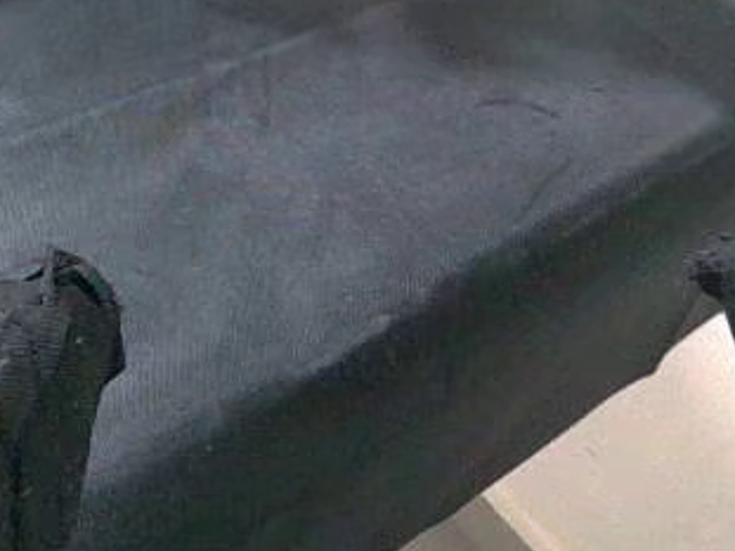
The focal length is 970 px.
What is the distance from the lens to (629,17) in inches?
12.35

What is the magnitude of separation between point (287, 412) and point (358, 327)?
0.98 inches

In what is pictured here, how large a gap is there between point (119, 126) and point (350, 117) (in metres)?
0.060

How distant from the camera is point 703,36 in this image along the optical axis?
1.045ft

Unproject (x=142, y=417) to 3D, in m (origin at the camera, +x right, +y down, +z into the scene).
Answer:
(-0.044, 0.027, 0.187)

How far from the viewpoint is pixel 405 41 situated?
0.276 m

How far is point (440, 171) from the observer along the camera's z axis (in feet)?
0.814

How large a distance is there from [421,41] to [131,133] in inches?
3.72

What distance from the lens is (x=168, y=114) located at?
0.235 metres

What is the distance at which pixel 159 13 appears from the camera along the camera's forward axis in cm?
25.5

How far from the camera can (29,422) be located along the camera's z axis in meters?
0.081

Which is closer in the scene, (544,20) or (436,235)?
(436,235)

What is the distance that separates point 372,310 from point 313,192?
0.035 m

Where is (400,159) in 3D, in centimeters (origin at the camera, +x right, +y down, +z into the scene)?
(0.8, -3.0, 24.7)

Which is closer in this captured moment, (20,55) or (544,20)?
(20,55)

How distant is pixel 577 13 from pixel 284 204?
0.137 m

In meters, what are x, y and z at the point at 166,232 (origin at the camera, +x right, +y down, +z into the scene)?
(-0.046, -0.010, 0.215)

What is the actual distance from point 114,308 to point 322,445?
117 mm

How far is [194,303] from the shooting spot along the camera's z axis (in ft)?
0.675

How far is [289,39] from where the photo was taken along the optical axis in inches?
10.36
